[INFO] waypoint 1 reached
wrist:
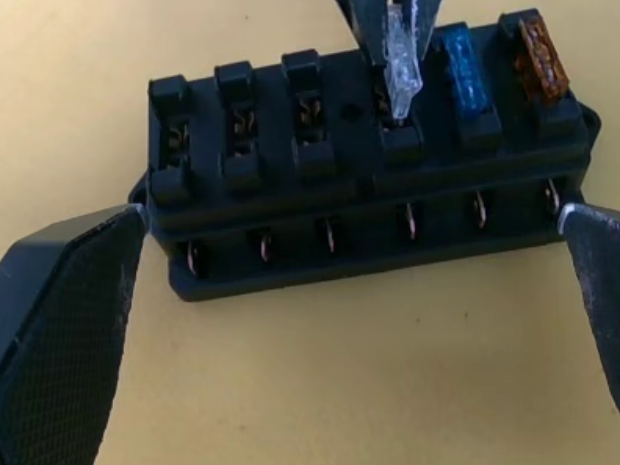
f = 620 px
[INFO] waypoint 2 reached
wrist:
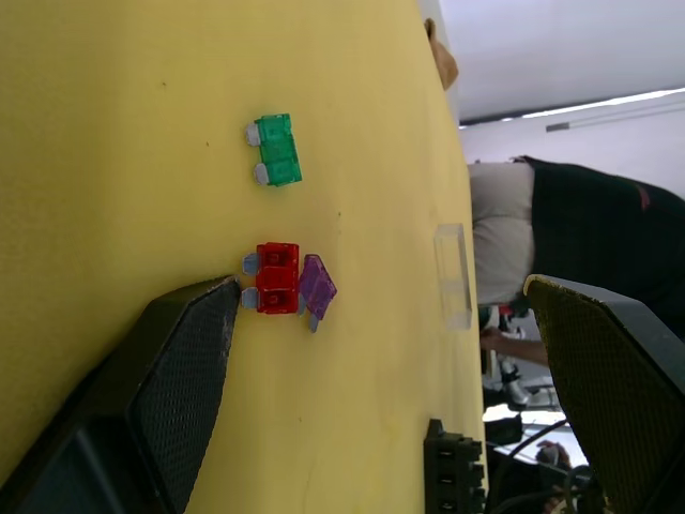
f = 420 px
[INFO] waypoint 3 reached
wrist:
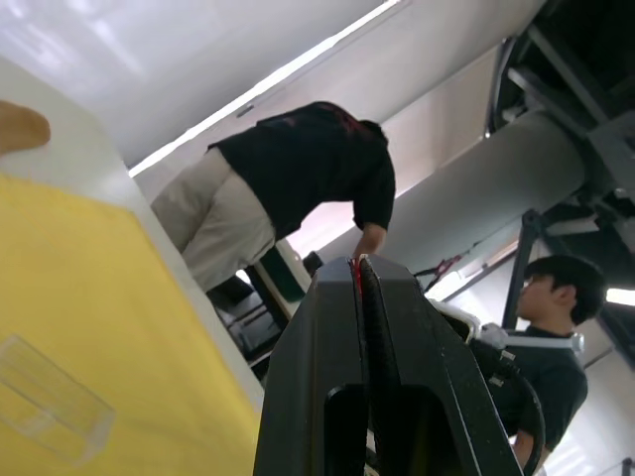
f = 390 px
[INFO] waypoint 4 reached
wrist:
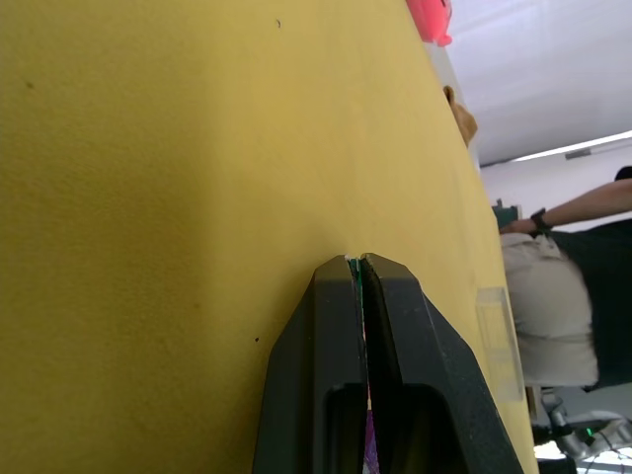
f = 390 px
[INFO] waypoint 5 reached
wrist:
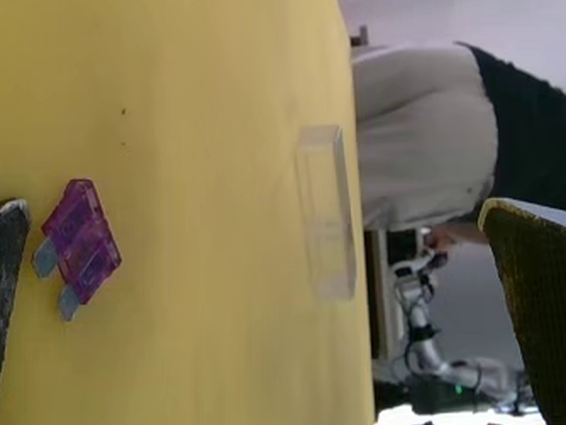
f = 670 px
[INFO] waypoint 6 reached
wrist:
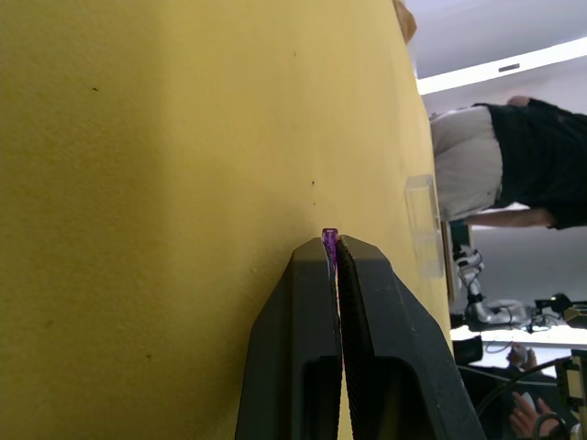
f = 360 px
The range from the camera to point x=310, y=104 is one hundred forty-four millimetres.
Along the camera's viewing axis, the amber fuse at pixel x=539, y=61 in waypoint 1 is one hundred seventeen millimetres out.
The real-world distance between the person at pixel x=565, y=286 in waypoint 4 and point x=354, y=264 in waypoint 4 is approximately nine hundred eighty-eight millimetres.
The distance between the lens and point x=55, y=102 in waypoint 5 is one hundred eighteen millimetres.
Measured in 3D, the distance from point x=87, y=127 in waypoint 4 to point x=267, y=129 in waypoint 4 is forty-eight millimetres.
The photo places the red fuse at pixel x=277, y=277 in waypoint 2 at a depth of one hundred eleven millimetres.
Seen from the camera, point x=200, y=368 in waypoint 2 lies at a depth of seventy-four millimetres.
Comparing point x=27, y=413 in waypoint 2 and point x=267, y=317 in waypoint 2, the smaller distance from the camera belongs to point x=27, y=413 in waypoint 2.
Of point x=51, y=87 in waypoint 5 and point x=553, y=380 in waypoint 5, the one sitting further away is point x=51, y=87 in waypoint 5.
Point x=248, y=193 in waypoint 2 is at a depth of one hundred eighteen millimetres.
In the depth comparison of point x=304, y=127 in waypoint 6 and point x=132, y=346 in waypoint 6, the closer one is point x=132, y=346 in waypoint 6.
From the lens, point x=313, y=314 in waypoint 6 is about sixty-four millimetres away.
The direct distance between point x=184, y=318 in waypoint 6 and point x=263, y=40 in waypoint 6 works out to ninety-one millimetres.
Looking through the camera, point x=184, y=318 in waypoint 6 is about seventy-one millimetres away.
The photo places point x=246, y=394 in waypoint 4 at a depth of seventy-seven millimetres.
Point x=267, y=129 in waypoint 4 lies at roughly one hundred five millimetres from the camera.
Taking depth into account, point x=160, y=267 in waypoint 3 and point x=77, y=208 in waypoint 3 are one hundred seventy-one millimetres apart.
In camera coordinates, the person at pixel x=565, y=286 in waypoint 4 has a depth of eight hundred ninety-eight millimetres.
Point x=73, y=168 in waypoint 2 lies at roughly seventy millimetres from the camera.
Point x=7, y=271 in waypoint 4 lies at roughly fifty-three millimetres from the camera.
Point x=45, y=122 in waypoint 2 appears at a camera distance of sixty-seven millimetres.
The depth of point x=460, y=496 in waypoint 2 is two hundred sixty-four millimetres.
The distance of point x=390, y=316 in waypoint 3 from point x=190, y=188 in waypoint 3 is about one thousand sixty-seven millimetres.
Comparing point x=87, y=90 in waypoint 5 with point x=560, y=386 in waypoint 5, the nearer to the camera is point x=560, y=386 in waypoint 5.
